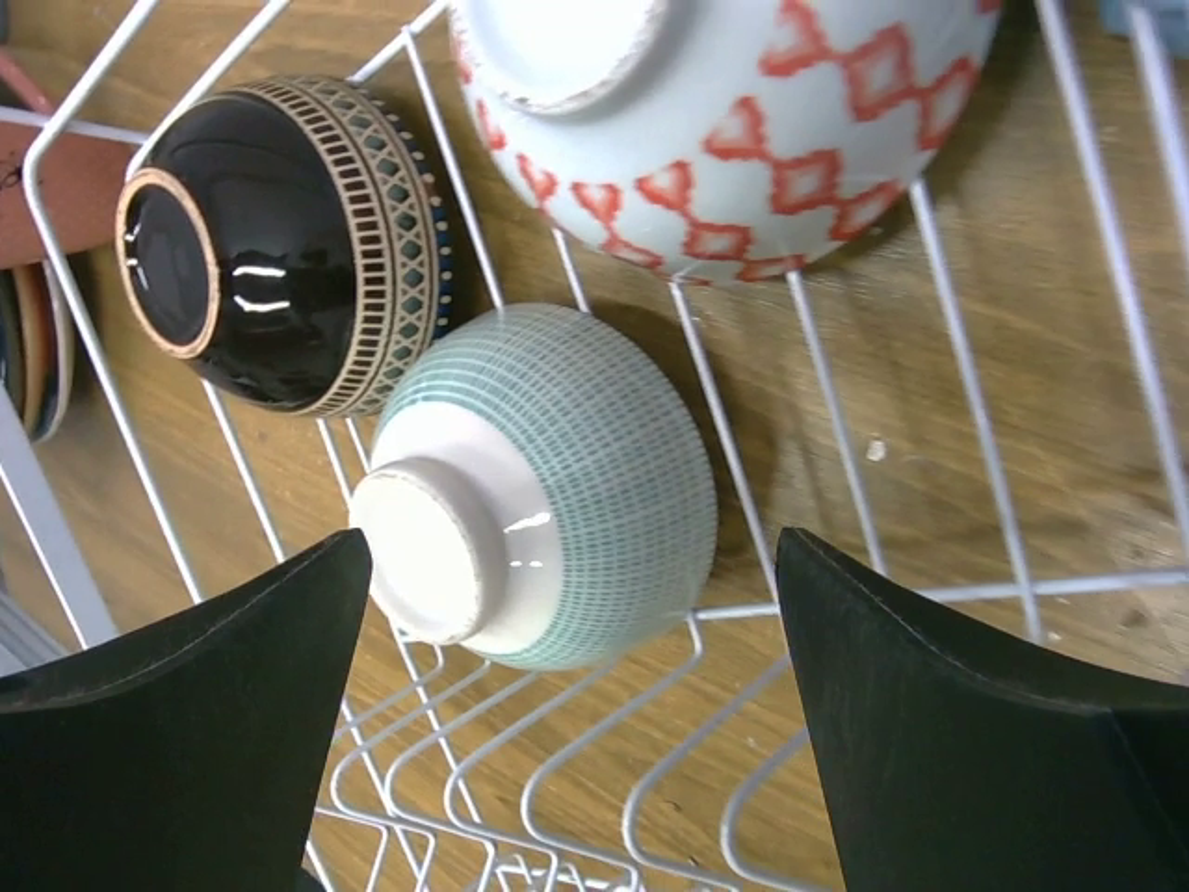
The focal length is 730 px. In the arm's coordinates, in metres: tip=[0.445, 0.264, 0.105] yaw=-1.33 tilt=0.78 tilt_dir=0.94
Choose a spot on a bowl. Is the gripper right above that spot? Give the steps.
Bowl: pixel (534, 510)
Going straight down, the gripper lands at: (685, 473)
Error right in the picture ≈ -0.025 m
Error up in the picture ≈ -0.004 m
Picture right, in the arm's axes = (cos(yaw), sin(yaw)) = (cos(-1.33), sin(-1.33)) = (0.238, -0.971)
Picture up, in the arm's axes = (-sin(yaw), cos(yaw)) = (0.971, 0.238)
Move = error right · picture right + error up · picture up = -0.025 · (0.238, -0.971) + (-0.004) · (0.971, 0.238) = (-0.010, 0.023) m
Goal = tip + move = (0.445, 0.264) + (-0.010, 0.023) = (0.435, 0.287) m
Length of the move = √((-0.010)² + 0.023²) = 0.025 m
Lined up (within 0.02 m)? 0.025 ≥ 0.02, so no
